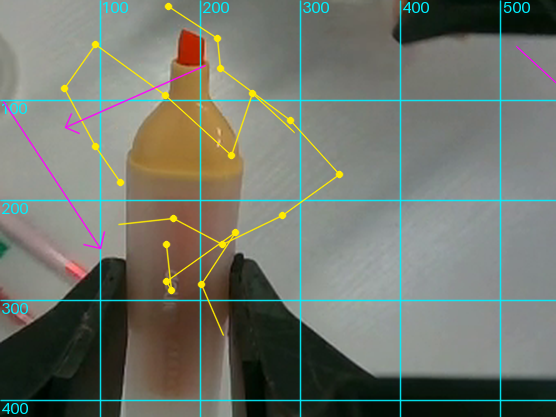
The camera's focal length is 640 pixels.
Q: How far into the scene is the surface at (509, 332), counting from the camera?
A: Approximately 38.6 centimeters.
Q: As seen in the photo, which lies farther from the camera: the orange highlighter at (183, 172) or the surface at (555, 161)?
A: Looks like the surface at (555, 161).
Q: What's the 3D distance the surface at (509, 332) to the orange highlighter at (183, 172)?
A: Best guess: 31.3 centimeters.
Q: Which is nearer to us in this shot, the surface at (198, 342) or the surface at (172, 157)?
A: The surface at (172, 157), it seems.
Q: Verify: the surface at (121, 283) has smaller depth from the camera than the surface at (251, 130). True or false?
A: true
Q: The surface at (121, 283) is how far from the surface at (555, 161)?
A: About 33.1 centimeters.
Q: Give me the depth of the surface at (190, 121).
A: Estimated at 12.0 centimeters.
